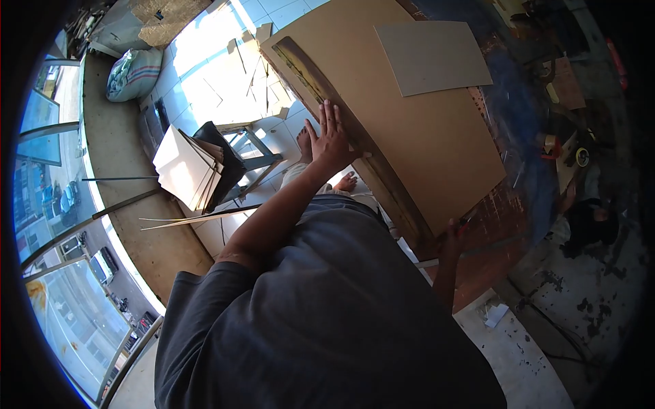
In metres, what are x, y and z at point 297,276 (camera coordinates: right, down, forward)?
(-0.043, 0.089, 0.225)

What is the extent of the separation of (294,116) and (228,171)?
2.235 ft

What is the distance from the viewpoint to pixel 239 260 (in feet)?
0.969

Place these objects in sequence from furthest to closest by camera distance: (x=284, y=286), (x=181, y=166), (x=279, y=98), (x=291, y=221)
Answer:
(x=279, y=98) → (x=181, y=166) → (x=291, y=221) → (x=284, y=286)

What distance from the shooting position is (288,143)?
140.3 centimetres

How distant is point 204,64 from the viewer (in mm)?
1204

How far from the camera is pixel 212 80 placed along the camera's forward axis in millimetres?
1260

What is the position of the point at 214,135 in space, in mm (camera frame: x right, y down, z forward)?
(-578, -306, 849)

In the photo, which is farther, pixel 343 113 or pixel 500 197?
pixel 500 197

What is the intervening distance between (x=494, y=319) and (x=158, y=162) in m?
1.820

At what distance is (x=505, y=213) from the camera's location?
0.578m

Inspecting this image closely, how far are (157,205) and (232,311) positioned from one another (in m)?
1.896

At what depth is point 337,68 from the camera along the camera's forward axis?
1.550 feet

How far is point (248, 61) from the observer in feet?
3.965

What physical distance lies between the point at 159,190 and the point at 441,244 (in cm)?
200.2

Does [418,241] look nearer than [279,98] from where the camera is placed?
Yes

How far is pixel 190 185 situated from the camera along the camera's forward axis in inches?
30.80

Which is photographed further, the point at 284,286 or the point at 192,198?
the point at 192,198

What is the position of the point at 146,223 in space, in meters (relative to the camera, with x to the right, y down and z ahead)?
(-1.729, 0.221, 1.326)

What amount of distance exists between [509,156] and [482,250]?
35.3cm

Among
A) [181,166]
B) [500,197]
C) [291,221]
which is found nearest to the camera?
[291,221]

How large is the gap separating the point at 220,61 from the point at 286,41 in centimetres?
125.6

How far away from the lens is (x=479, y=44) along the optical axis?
425 millimetres
